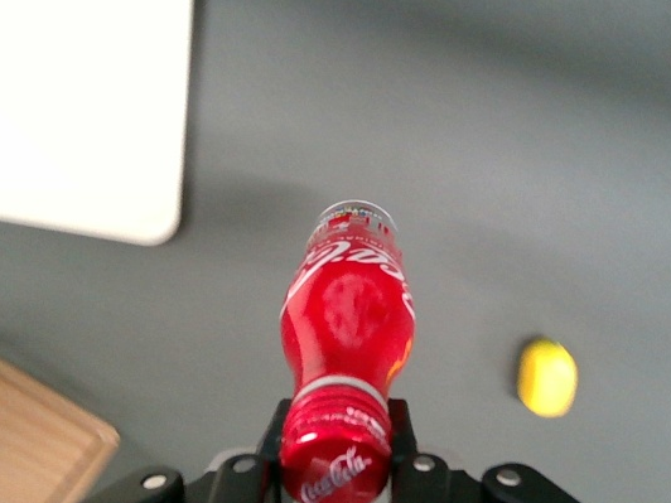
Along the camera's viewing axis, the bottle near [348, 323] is 15.5cm out.
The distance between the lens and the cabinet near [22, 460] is 46.5cm.
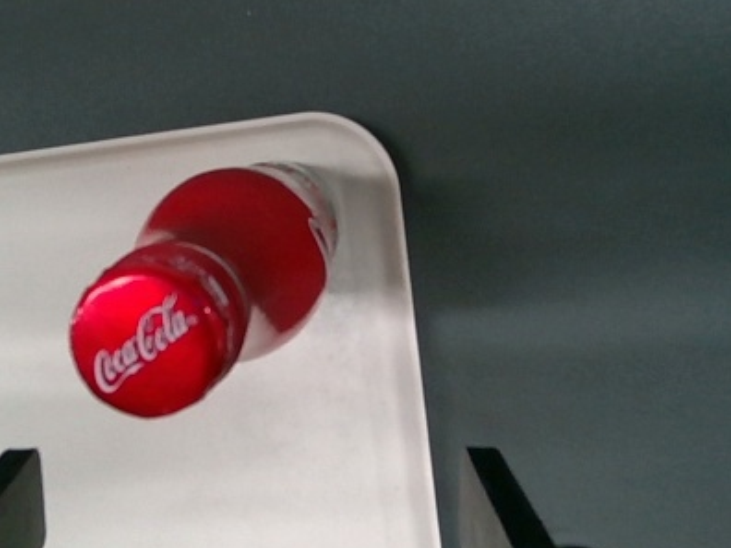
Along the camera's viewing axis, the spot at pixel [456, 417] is 31.6cm out.
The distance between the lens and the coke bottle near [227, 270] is 16.5cm.
